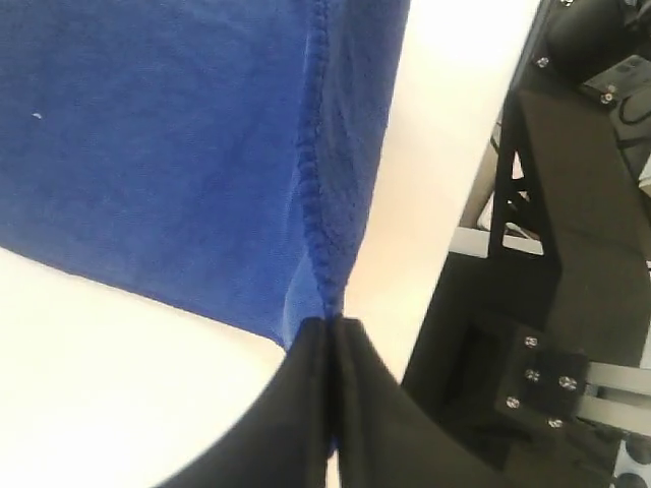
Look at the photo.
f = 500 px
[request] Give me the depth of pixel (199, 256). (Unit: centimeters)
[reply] It's roughly 37.6 cm from the lens.
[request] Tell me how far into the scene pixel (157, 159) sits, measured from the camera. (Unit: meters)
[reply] Depth: 0.380 m.
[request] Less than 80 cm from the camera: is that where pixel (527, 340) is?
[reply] yes
